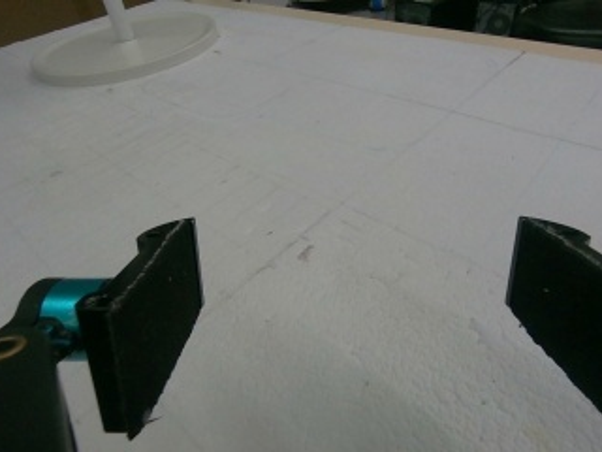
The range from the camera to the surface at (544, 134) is 25 cm.
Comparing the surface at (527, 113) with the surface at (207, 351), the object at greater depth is the surface at (527, 113).
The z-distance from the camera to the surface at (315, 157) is 26 cm.
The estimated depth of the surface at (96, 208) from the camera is 25 cm.
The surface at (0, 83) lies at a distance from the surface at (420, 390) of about 53 cm.
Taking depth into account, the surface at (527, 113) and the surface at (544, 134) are 3 cm apart.
